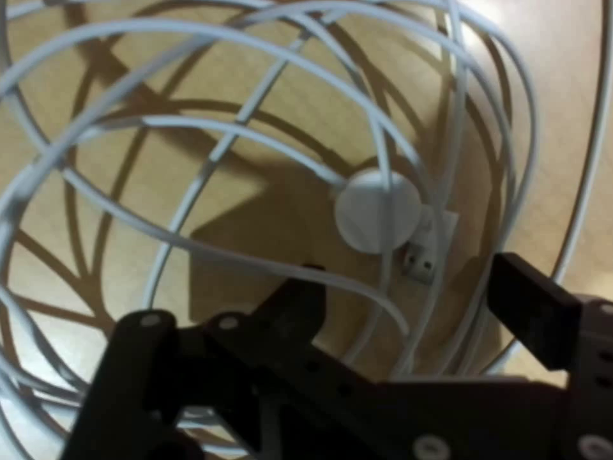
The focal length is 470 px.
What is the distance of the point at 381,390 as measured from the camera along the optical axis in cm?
8.6

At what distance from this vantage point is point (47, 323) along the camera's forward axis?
0.153 m

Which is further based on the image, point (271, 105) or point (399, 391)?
point (271, 105)

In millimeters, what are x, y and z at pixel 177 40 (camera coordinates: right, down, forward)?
(-40, -59, 148)

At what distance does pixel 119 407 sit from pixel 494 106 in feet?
0.469

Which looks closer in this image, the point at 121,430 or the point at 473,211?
the point at 121,430

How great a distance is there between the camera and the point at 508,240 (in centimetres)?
17.0

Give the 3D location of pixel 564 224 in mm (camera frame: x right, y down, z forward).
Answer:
(96, -2, 172)

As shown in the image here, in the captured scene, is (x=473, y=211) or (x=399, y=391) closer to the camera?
(x=399, y=391)

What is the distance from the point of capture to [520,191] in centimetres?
16.7

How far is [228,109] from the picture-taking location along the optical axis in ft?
0.501

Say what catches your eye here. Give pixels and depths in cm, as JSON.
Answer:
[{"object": "small block", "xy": [419, 263], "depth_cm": 16.4}, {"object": "round white disc", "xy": [361, 214], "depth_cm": 15.7}]

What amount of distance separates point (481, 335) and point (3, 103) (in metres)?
0.177

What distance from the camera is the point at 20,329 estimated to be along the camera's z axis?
0.153m

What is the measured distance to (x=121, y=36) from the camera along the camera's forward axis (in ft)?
0.477

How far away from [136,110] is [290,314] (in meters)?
0.081

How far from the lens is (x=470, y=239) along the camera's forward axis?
0.168 meters

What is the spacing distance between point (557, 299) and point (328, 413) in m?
0.084
